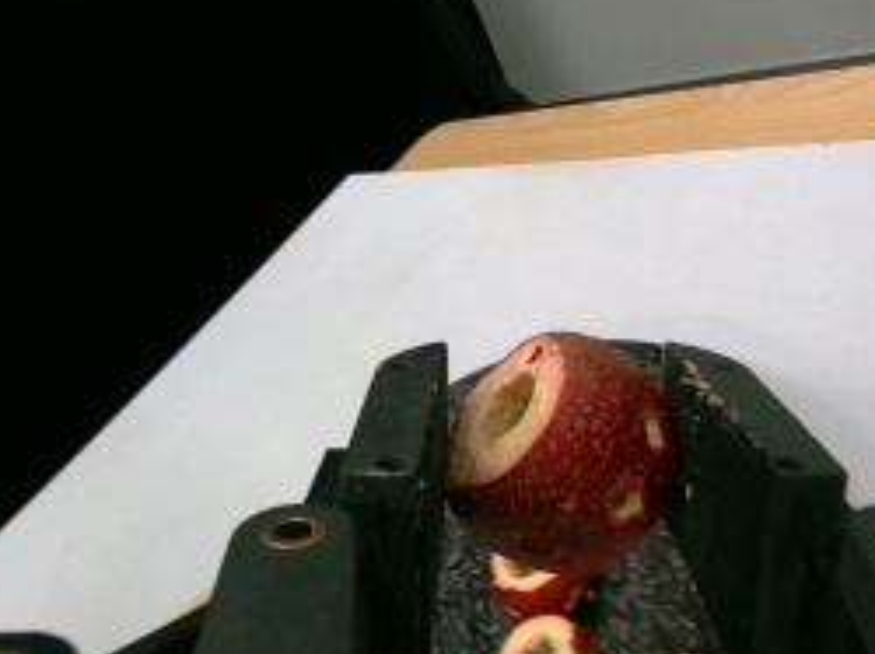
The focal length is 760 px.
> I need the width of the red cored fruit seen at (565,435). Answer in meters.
Maybe 0.028 m.
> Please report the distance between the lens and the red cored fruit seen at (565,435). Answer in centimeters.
Its depth is about 8.8 cm.
